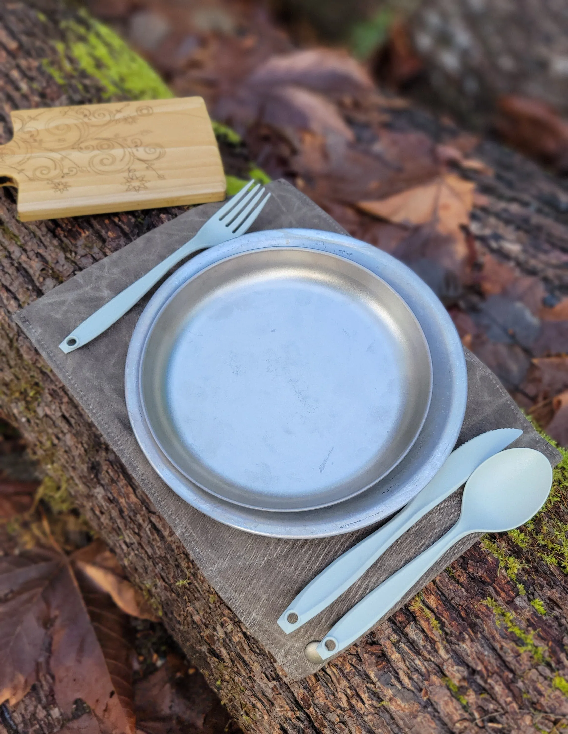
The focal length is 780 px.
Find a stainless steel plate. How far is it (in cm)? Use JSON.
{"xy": [406, 467], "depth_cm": 46.9}
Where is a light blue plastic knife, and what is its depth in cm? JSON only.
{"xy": [393, 529], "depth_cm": 48.3}
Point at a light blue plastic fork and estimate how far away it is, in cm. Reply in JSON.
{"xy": [202, 240], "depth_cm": 56.0}
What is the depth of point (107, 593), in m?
0.662
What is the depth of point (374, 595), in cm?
47.3
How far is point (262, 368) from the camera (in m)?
0.513
